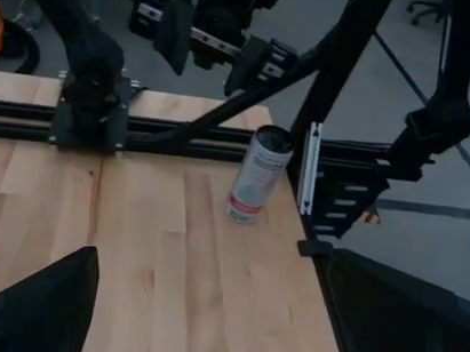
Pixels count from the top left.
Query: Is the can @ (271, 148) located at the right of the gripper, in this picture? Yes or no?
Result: yes
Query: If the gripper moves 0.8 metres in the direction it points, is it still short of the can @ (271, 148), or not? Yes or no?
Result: no
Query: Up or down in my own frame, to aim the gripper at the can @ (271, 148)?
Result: down
